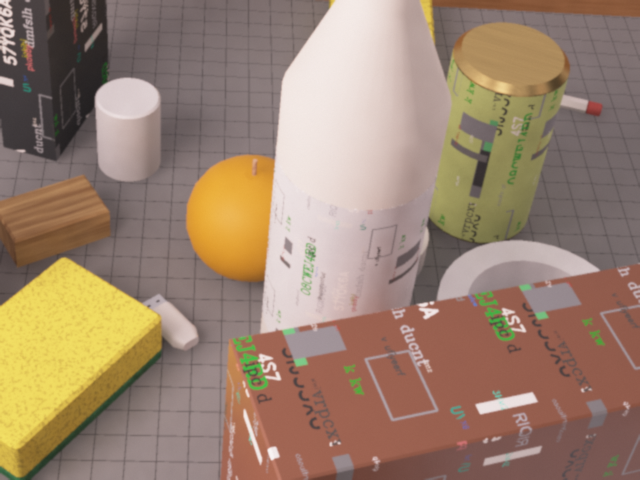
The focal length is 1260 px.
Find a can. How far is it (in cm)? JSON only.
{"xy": [497, 130], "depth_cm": 69.9}
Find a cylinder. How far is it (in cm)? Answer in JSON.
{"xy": [128, 129], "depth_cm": 74.6}
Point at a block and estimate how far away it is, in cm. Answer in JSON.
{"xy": [52, 220], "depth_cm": 71.5}
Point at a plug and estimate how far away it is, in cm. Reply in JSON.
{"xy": [173, 324], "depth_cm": 68.5}
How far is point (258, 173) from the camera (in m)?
0.692
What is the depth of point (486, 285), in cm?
73.0
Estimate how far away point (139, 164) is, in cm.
76.8
